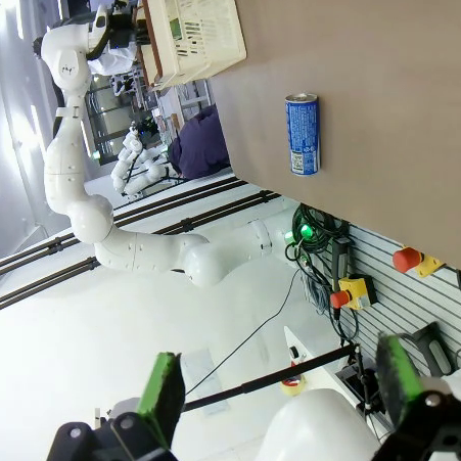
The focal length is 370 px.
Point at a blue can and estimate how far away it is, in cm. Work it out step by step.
Location: (302, 135)
Edge pixels: (302, 93), (302, 175)
Size in pixels = 175 − 93 = 82 px
True size ≈ 14.1 cm
Depth = focal length × true size ÷ size in pixels = 370 × 14.1 ÷ 82 = 63.6 cm
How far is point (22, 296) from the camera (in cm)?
149.1
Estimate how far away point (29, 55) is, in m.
3.891
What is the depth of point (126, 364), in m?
1.640
